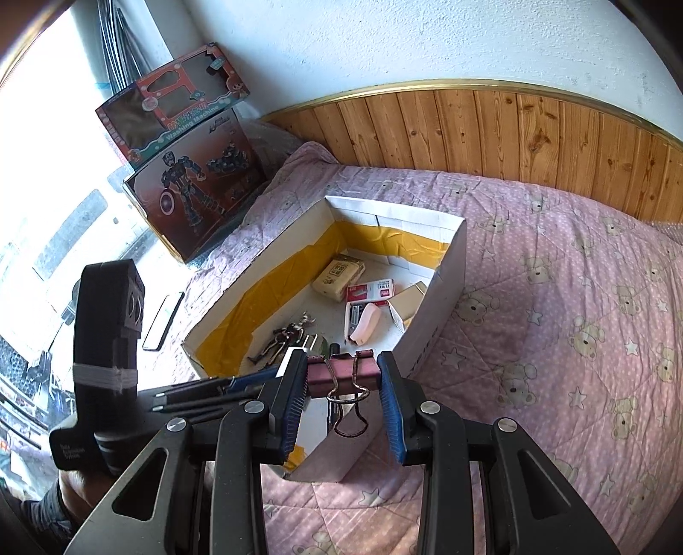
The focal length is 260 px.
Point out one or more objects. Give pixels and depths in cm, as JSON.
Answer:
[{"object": "pink binder clip", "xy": [344, 372], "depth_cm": 11.1}]

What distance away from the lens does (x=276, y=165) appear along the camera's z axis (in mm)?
821

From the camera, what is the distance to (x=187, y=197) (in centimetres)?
66.5

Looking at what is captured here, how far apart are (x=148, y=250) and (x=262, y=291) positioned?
100.7 centimetres

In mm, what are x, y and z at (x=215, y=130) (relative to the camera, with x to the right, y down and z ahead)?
(-405, -513, 663)

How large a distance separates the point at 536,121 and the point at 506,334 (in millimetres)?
425

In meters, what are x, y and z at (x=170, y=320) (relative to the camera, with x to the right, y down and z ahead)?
(-0.414, 0.075, 0.536)

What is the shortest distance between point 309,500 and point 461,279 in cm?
32.7

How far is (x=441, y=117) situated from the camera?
458 mm

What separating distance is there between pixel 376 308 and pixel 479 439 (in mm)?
283

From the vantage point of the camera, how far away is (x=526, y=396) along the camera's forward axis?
22.2 cm

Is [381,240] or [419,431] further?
[381,240]

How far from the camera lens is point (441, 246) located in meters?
0.316

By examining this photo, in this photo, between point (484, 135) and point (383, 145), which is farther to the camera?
point (383, 145)

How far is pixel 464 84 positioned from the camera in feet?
1.196

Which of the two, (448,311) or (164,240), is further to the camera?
(164,240)

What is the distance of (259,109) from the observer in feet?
2.417

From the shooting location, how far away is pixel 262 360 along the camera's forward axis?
37.5cm
